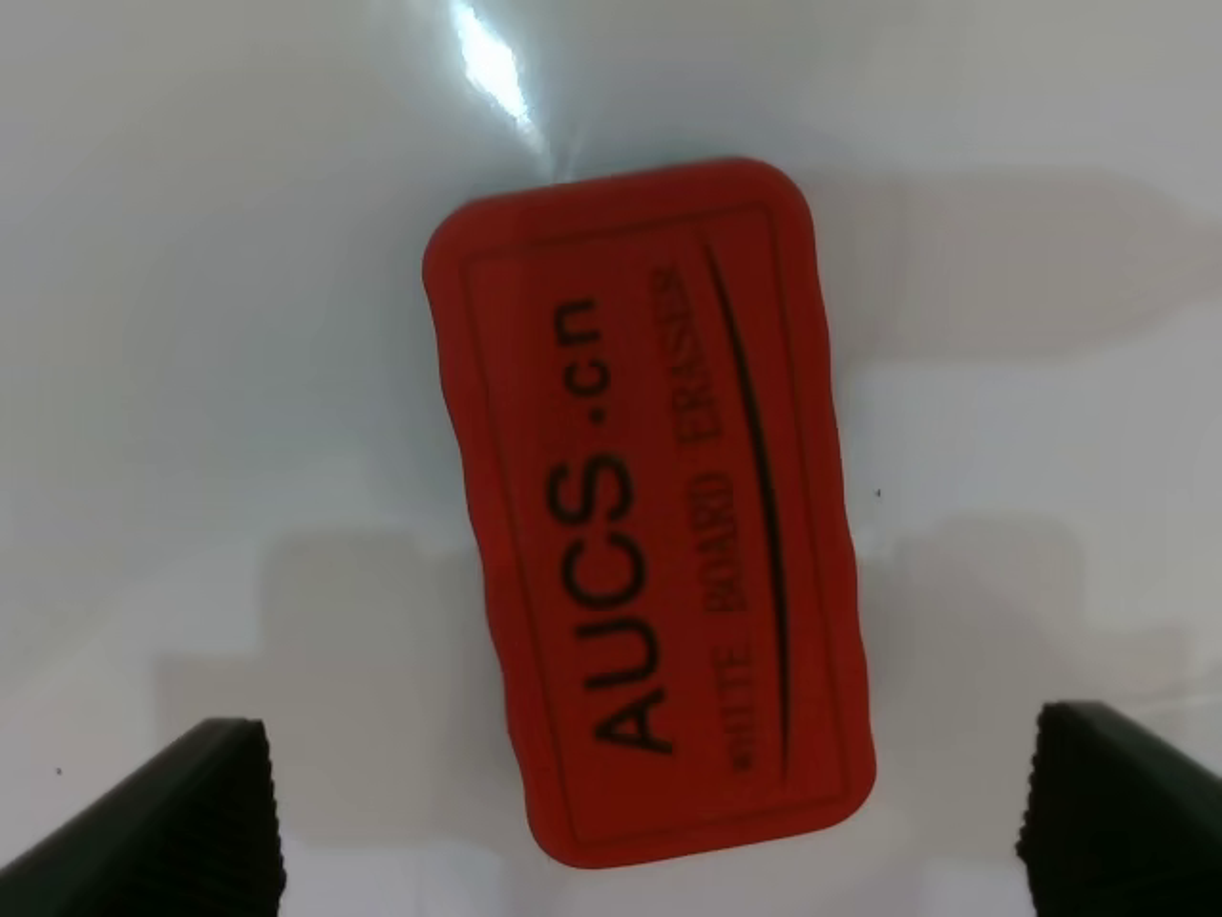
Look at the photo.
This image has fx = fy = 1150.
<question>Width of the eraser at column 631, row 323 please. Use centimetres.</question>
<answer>I'd put it at 5.0 cm.</answer>
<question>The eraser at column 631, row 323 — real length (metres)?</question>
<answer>0.095 m or so.</answer>
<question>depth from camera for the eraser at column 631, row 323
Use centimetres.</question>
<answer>It's 15.2 cm away.</answer>
